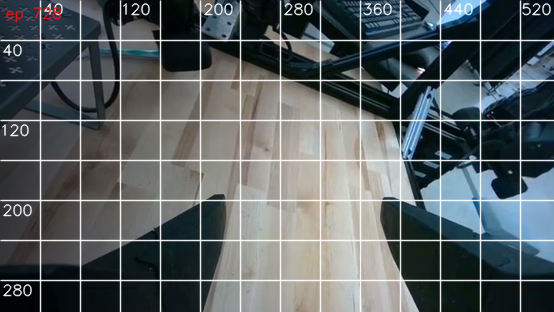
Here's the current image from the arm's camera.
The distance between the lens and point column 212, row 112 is 42 centimetres.
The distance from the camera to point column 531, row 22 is 319 centimetres.
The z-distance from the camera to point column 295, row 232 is 36 centimetres.
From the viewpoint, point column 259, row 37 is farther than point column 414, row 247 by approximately 44 centimetres.
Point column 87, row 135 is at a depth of 32 centimetres.
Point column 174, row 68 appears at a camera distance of 35 centimetres.
